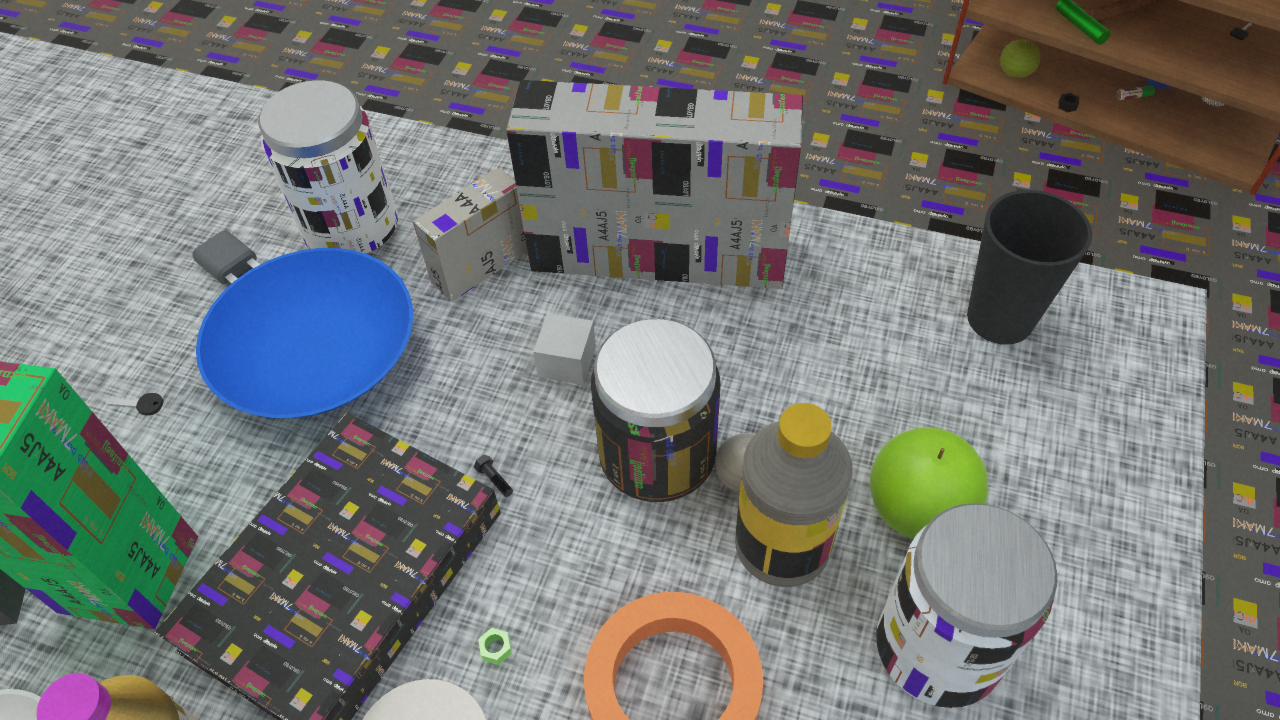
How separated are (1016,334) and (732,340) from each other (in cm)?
22.1

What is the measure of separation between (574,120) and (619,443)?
24.2 centimetres

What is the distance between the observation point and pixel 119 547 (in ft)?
2.09

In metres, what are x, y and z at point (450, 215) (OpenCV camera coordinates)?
(-0.149, -0.114, 0.802)

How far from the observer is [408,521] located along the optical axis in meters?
0.69

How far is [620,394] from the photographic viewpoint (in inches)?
25.69

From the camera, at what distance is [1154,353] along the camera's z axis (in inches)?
31.43

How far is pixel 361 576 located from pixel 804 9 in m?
1.77

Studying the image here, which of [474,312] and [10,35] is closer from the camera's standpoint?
[474,312]

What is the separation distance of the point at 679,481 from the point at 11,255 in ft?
2.08

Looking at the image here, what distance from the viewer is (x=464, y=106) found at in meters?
1.97

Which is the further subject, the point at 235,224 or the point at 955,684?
the point at 235,224

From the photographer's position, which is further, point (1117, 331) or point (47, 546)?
point (1117, 331)

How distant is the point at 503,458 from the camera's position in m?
0.76

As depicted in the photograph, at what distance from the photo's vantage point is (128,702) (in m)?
0.53

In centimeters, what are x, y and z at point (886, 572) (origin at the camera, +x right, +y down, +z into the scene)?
(16.9, 14.6, 69.7)

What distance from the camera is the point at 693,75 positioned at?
2000 millimetres
